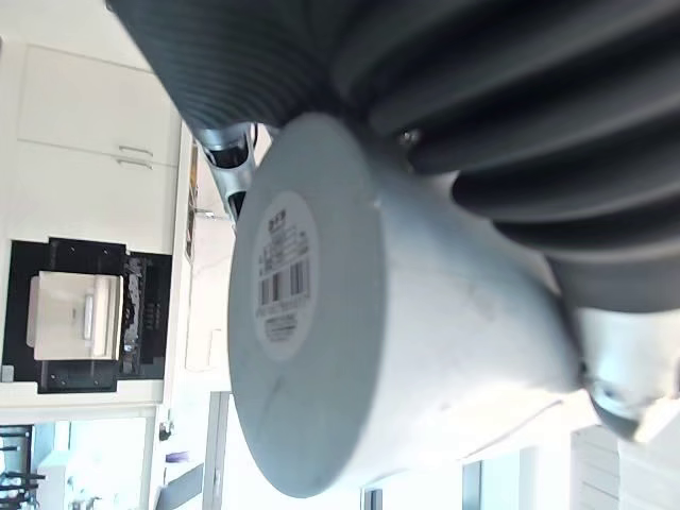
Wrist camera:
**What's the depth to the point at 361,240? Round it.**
About 6 centimeters.

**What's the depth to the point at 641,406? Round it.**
About 7 centimeters.

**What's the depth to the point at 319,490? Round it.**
About 6 centimeters.

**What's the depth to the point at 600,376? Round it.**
About 7 centimeters.

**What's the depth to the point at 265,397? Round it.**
About 8 centimeters.

